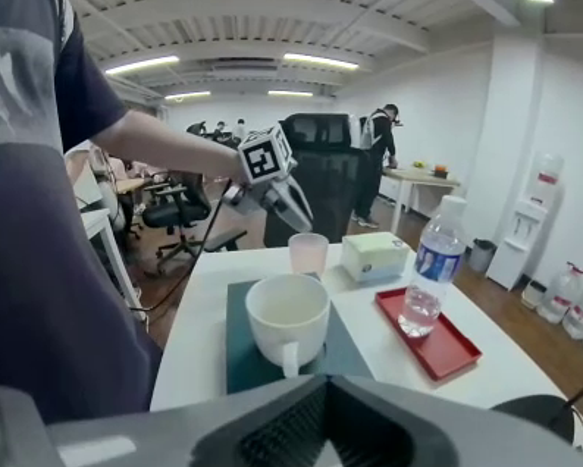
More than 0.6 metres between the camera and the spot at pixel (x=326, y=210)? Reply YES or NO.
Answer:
YES
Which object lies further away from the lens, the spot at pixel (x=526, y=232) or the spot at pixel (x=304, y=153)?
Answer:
spot at pixel (x=526, y=232)
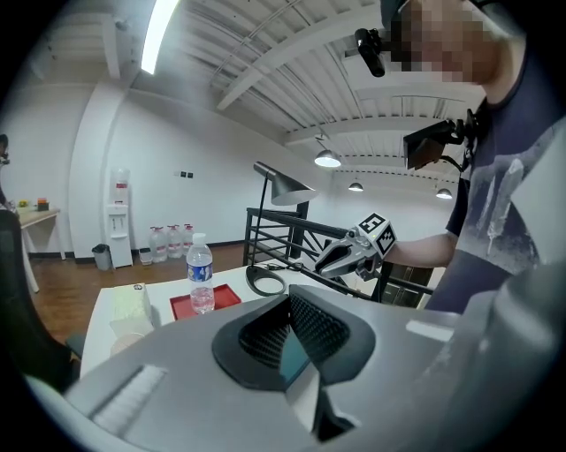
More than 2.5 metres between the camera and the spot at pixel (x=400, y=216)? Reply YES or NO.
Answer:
YES
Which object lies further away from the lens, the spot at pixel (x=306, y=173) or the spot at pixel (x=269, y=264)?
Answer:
spot at pixel (x=306, y=173)
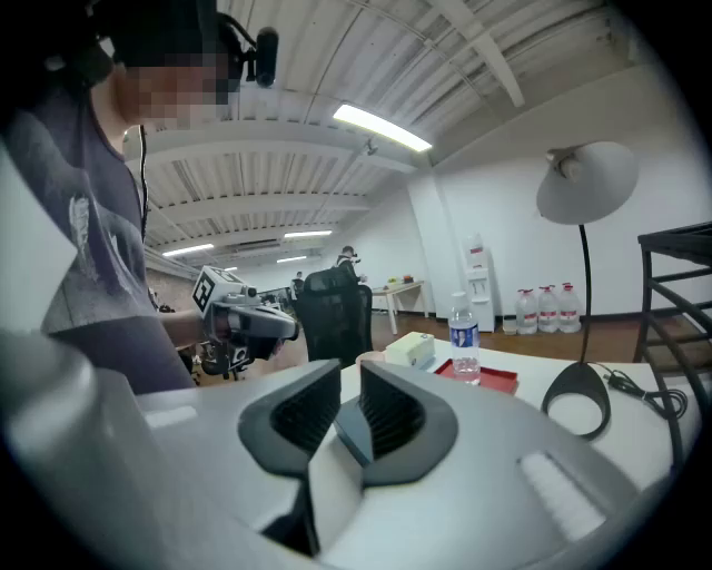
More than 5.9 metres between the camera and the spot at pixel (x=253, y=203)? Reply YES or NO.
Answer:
NO
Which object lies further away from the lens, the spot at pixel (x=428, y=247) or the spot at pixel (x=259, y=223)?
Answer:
spot at pixel (x=259, y=223)
